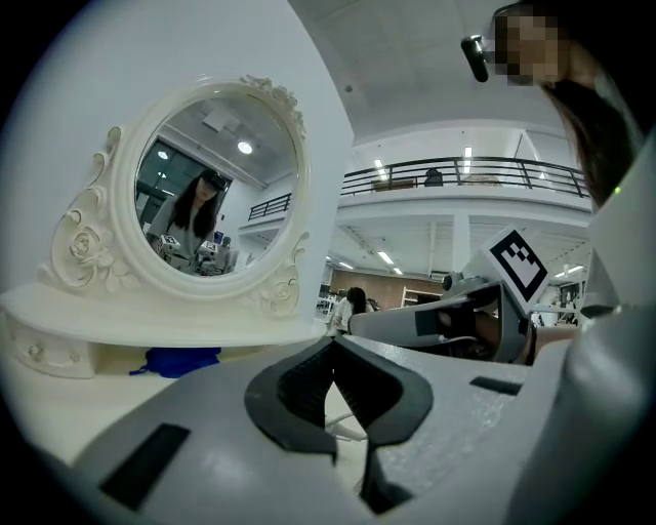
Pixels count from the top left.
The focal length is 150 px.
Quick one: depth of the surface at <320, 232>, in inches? 25.2 in
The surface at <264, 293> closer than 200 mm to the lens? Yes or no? no
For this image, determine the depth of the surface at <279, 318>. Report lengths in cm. 47.7 cm
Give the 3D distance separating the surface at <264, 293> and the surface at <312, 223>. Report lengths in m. 0.307 m
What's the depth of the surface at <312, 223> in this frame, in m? 0.577 m
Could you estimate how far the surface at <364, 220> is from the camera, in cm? 288.6 cm
